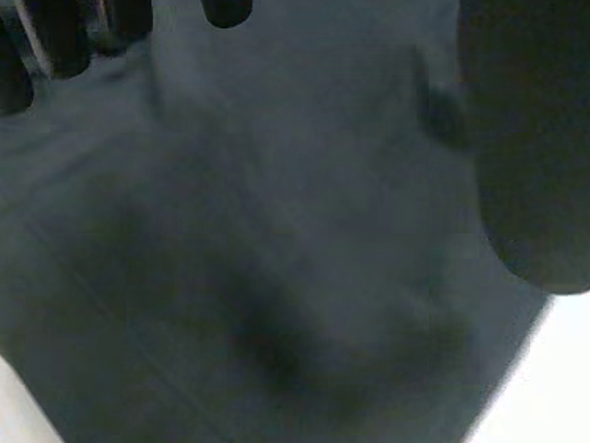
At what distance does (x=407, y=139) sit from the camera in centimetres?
36.7

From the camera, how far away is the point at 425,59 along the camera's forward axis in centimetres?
40.4

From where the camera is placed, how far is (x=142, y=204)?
0.317 m

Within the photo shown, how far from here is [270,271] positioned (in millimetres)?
303

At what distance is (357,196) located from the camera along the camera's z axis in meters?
0.338

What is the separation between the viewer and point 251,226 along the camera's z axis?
1.036ft

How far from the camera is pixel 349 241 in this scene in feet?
1.050

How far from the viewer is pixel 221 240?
31.0 centimetres
